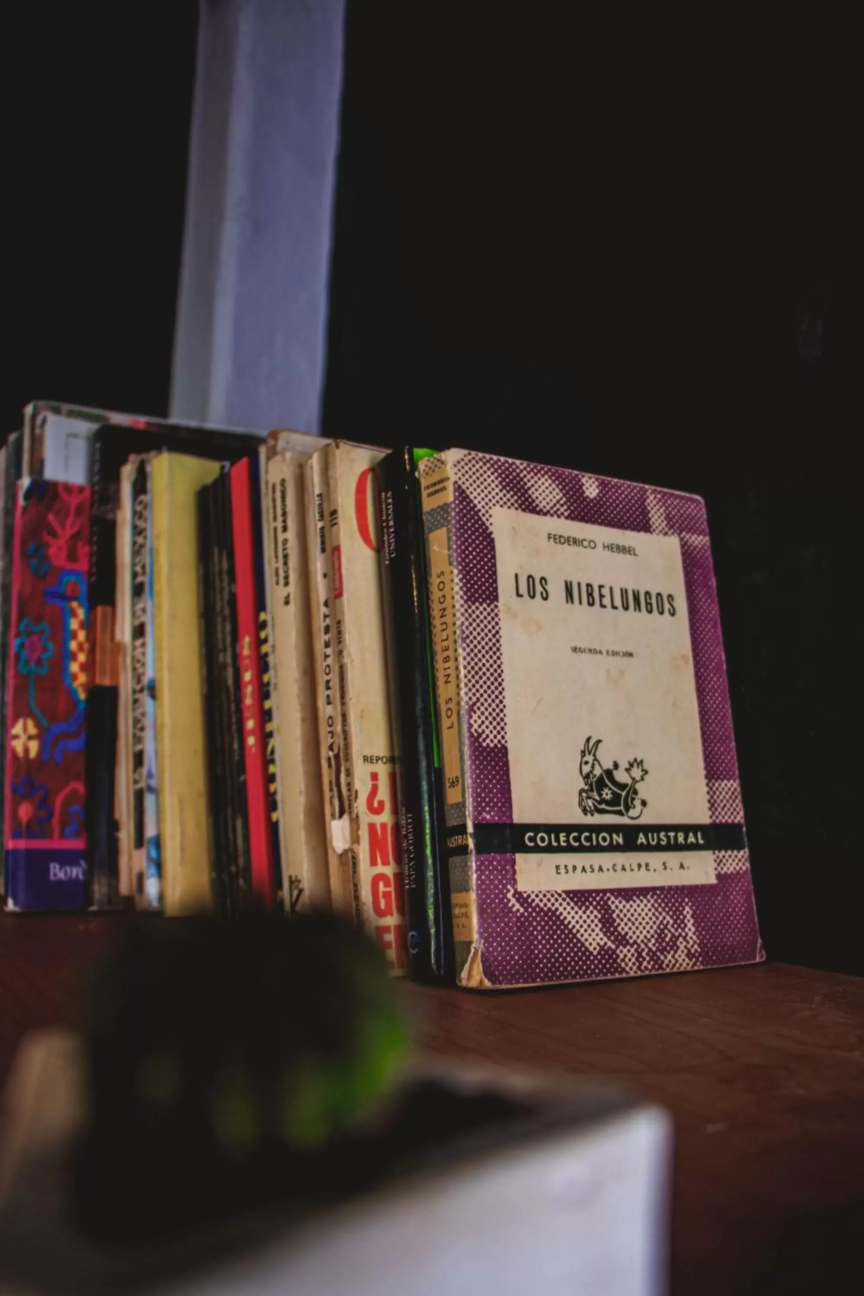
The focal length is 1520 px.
Input: Does the camera see point (261, 951) at a greater distance than the black book at (412, 719)?
Output: nope
Input: What's the z-distance of the red book spine at (250, 684) from the camera?
Output: approximately 59.4 cm
Input: What's the distance from my viewpoint to the yellow book spine at (179, 683)?
Output: approximately 65.2 cm
Input: Could you estimate how far the white book spine at (367, 703) is from the camera?
Output: approximately 53.0 cm
Input: From this vantage point, how far off is point (757, 40)?
Output: approximately 57.3 cm
Input: quick q: point (698, 627) under 130 cm from the cam?
Output: yep
Input: Checking: how far is point (74, 684) from my camera right now?
Output: approximately 71.0 cm
Input: Distance of the black book at (412, 719) relative to the red book spine at (250, 684)?
Output: approximately 9.7 cm
